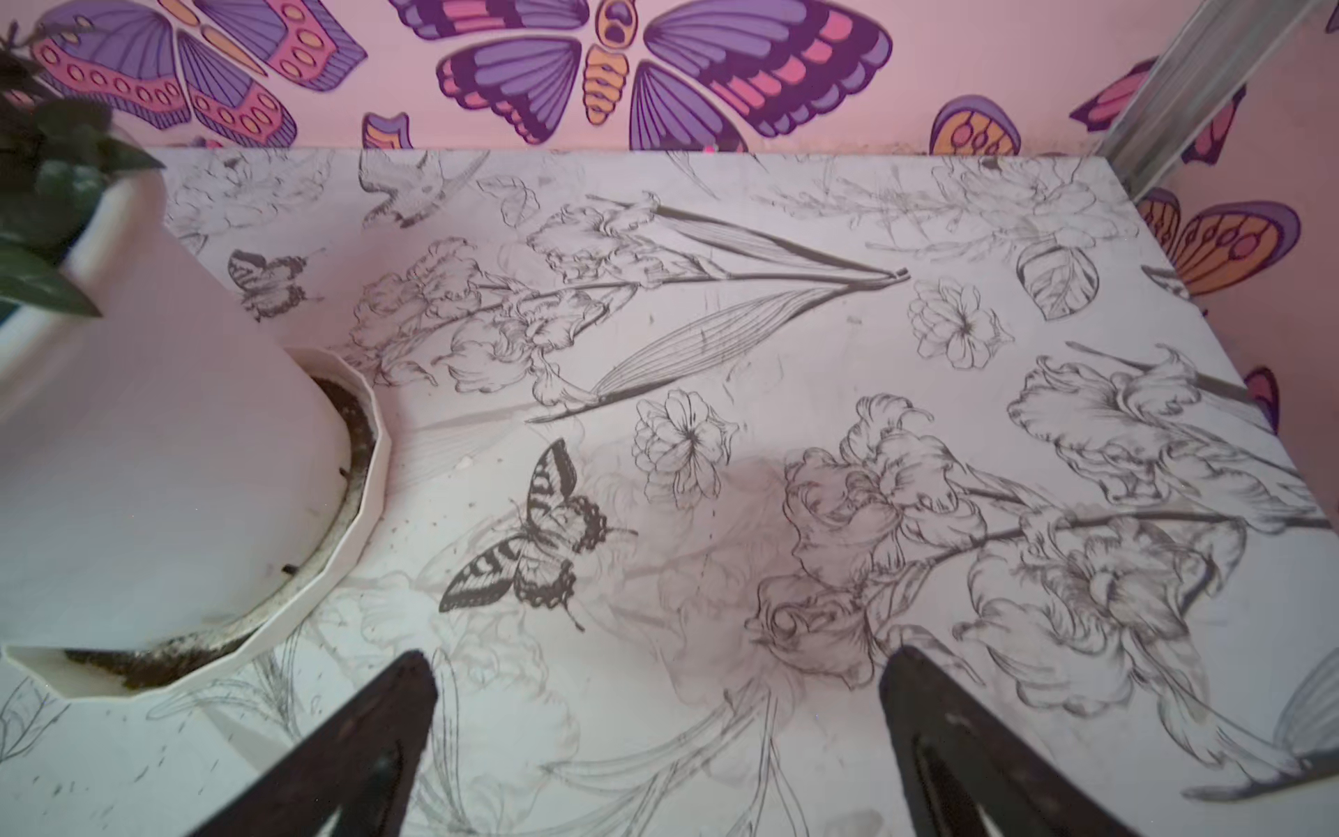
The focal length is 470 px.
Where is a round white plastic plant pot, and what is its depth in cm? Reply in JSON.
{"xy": [174, 443], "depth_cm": 15.2}
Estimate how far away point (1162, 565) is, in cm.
20.9
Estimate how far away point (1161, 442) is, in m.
0.238
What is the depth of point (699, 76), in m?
0.360
